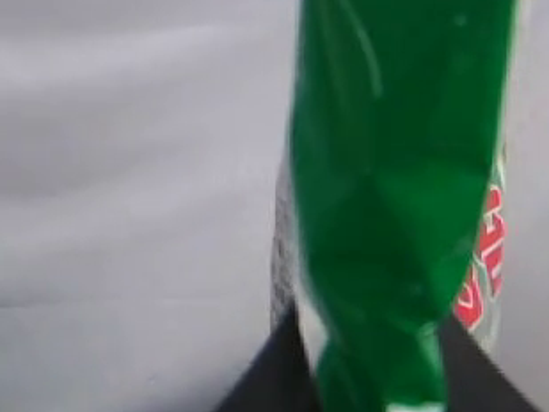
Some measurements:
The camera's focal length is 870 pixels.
Estimate the distance between the camera and the green seaweed snack bag at x=407, y=107.
About 0.074 m

How far from the camera would you say the point at x=109, y=228 is?
About 0.747 m

Find the distance between the point at x=203, y=64 and the camera.
About 0.677 m

Which one is closer to the lens, the point at x=201, y=190 or the point at x=430, y=162, in this image?
The point at x=430, y=162

Tell me the distance from the camera to the point at x=379, y=174.
About 0.075 m

Tell me how far into the scene the point at x=22, y=66 sits, measured from the camera.
About 0.688 m

If you measured straight from the green seaweed snack bag at x=407, y=107 to the point at x=109, y=228 with a ruler, what would you get?
About 0.690 m

